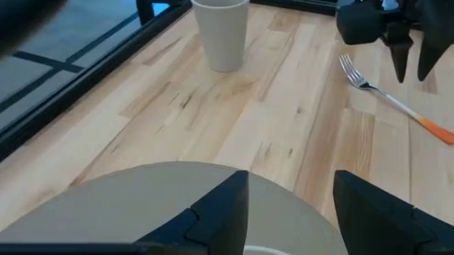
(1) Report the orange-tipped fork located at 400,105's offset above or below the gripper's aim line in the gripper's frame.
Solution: 50 mm down
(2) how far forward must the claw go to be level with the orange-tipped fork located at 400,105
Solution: 318 mm
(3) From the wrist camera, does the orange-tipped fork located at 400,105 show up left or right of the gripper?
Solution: Right
